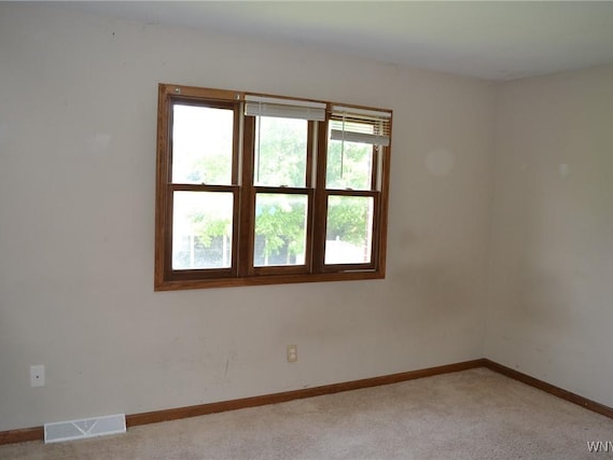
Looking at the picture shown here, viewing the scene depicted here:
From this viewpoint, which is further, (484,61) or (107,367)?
(484,61)

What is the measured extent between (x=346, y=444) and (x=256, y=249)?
134 centimetres

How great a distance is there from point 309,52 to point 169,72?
96 cm

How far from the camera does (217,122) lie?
3176mm

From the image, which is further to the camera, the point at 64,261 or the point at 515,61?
the point at 515,61

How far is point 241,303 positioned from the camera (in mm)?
3303

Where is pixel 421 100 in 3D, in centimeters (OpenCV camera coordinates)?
(89, -99, 383)

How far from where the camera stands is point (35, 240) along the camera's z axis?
277cm

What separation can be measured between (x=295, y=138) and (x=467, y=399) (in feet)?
7.39

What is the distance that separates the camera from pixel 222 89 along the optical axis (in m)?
3.11

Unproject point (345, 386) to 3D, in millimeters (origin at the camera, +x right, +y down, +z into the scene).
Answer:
(287, 1157, 3691)

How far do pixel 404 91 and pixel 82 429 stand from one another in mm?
3119

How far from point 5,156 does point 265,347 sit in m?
1.93

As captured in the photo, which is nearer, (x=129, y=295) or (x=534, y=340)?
(x=129, y=295)

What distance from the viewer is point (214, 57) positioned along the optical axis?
309 centimetres

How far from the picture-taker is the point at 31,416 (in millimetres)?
2836

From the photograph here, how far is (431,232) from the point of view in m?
3.98

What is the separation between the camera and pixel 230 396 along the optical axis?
3.31 metres

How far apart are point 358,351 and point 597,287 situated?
1754 millimetres

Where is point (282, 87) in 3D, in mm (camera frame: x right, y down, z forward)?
(-157, -940, 3295)

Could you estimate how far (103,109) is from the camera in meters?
2.85
